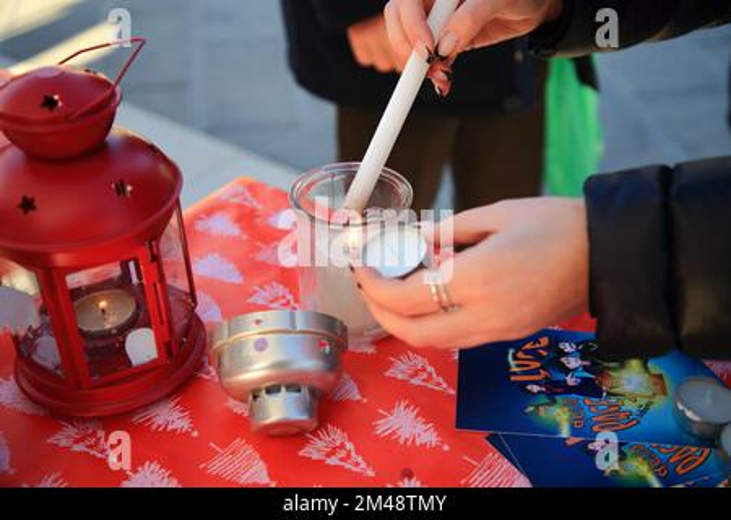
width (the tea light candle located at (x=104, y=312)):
0.037 metres
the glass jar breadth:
0.070 metres
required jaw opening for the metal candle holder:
0.076 metres
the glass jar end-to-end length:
0.113 metres
